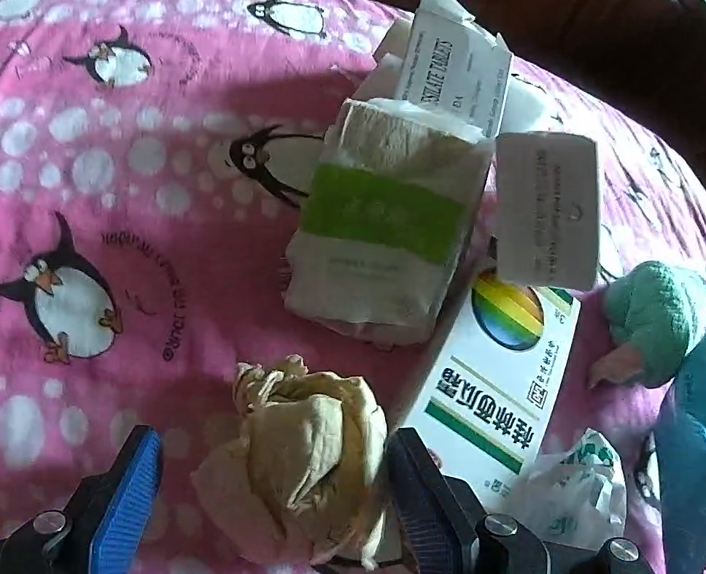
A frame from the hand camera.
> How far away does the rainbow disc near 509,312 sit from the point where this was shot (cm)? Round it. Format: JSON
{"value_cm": 16}
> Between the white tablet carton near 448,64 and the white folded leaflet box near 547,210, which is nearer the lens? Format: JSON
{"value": "white folded leaflet box"}
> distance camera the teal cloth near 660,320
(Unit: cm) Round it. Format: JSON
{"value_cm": 18}
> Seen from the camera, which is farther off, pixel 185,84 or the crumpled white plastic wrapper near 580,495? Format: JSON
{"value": "pixel 185,84"}
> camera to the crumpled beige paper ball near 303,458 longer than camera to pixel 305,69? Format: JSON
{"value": false}
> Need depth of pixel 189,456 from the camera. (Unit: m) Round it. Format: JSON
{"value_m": 0.13}
